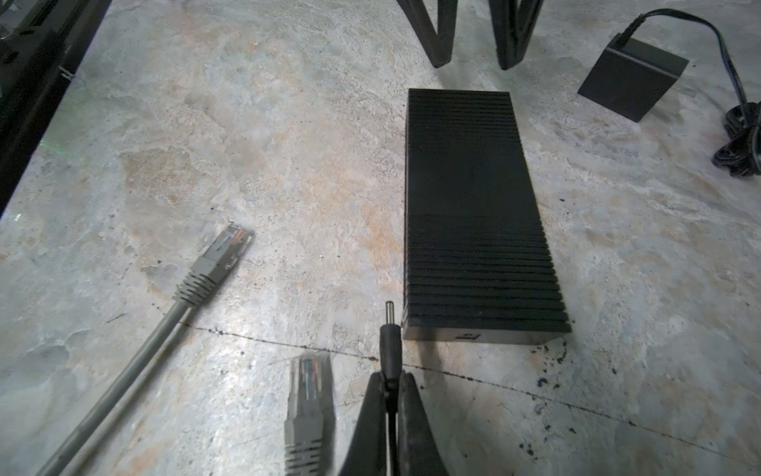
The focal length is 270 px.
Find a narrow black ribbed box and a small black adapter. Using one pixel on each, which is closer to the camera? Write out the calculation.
Narrow black ribbed box: at (474, 214), depth ≈ 13.3 cm
Small black adapter: at (630, 78), depth ≈ 18.9 cm
Comparison: 13.3 < 18.9
Closer to the camera: narrow black ribbed box
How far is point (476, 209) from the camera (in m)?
0.134
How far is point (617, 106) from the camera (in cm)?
20.4
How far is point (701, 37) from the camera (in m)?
0.260
